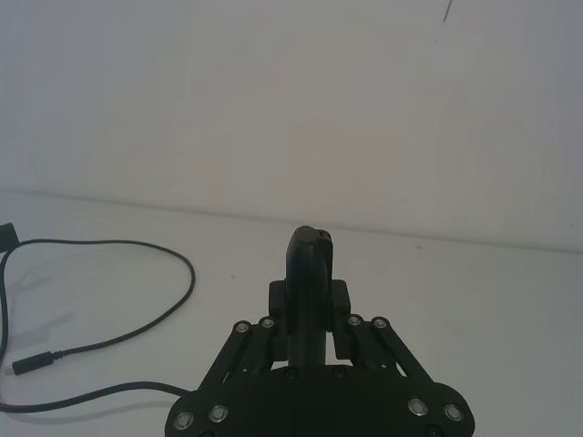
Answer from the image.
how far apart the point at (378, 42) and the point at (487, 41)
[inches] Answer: Straight line: 5.5 inches.
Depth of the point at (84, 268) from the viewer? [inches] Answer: Roughly 18.3 inches from the viewpoint.
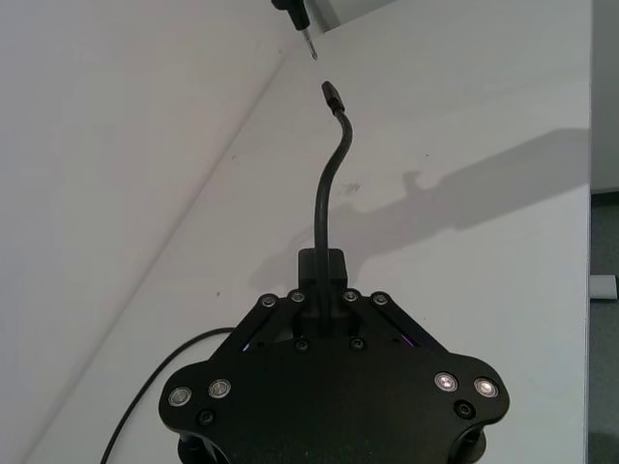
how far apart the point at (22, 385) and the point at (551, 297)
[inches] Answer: Straight line: 21.1 inches.
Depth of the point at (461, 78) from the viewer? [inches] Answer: Roughly 19.6 inches from the viewpoint.
